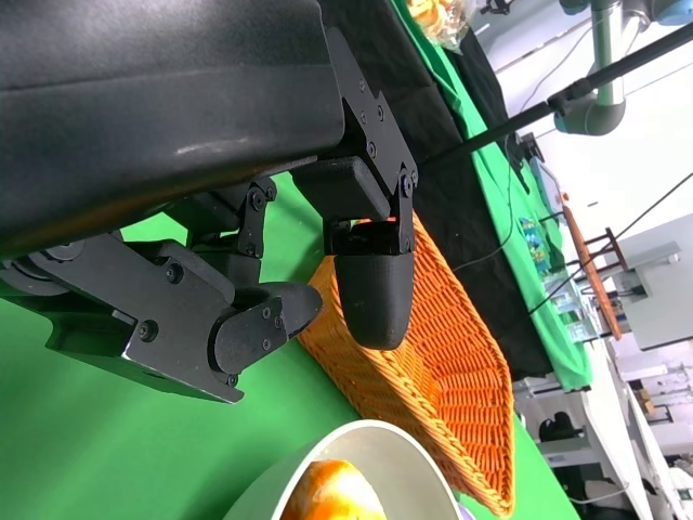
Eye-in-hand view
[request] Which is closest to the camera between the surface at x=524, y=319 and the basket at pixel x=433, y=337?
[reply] The basket at pixel x=433, y=337.
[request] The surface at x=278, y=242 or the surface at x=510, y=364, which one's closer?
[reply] The surface at x=278, y=242.
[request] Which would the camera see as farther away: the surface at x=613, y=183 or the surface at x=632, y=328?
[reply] The surface at x=613, y=183.
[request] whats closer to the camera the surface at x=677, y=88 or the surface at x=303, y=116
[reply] The surface at x=303, y=116.
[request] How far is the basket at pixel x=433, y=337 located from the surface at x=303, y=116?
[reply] 43.3 cm.
